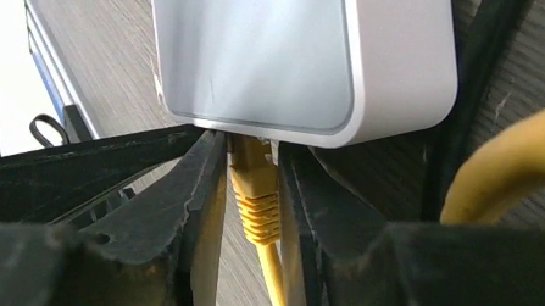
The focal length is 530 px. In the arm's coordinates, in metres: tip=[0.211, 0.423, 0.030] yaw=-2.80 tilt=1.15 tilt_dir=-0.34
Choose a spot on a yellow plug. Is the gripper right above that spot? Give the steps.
Yellow plug: at (252, 171)
Spot straight below the gripper: (250, 141)
Offset right in the image ≈ 0.013 m
Offset up in the image ≈ -0.002 m
Image right, in the arm's axes = (cos(yaw), sin(yaw)) = (cos(-2.80), sin(-2.80)) = (-0.942, -0.335)
Image up, in the arm's axes = (-sin(yaw), cos(yaw)) = (0.335, -0.942)
Move = offset right * image right + offset up * image up = 0.013 * (-0.942, -0.335) + (-0.002) * (0.335, -0.942) = (-0.013, -0.002) m
Target = tip + move = (0.211, 0.423) + (-0.013, -0.002) = (0.198, 0.421) m
Length of the move = sqrt((-0.013)^2 + (-0.002)^2) = 0.013 m
Lined up (within 0.02 m)? 0.013 < 0.02, so yes
